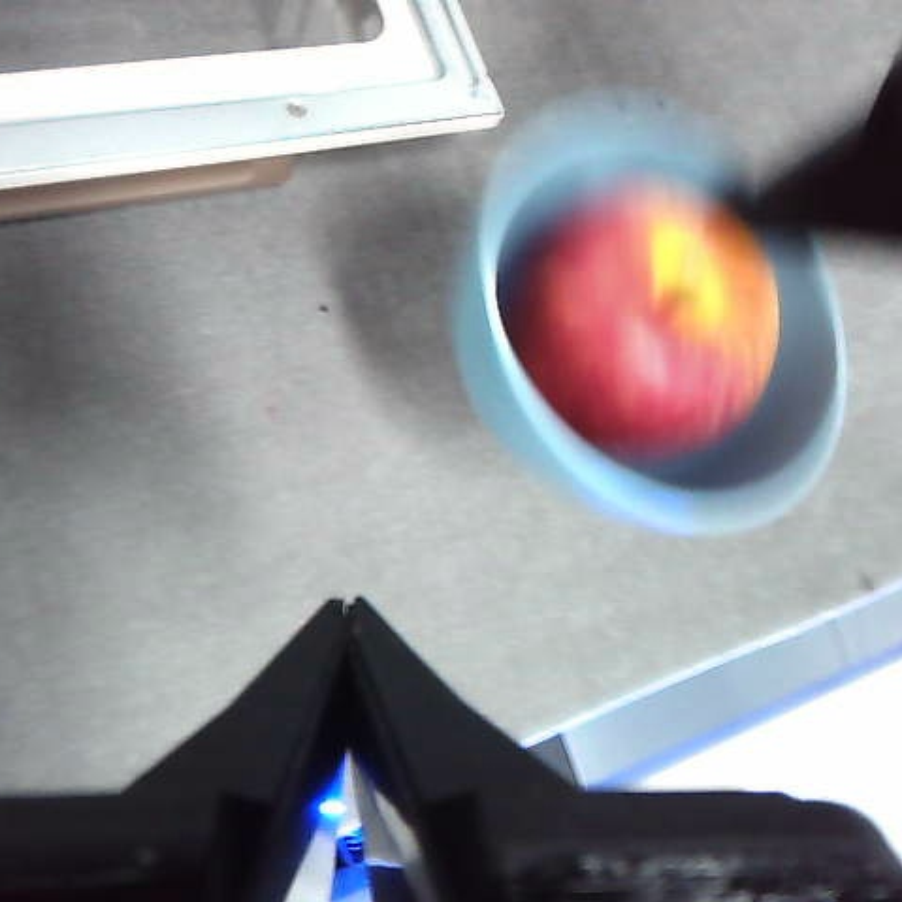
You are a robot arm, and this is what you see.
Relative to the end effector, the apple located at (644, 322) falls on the right.
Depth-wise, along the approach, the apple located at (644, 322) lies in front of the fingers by 162 millimeters.
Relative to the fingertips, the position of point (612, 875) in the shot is lower.
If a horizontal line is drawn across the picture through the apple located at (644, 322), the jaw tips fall below it.
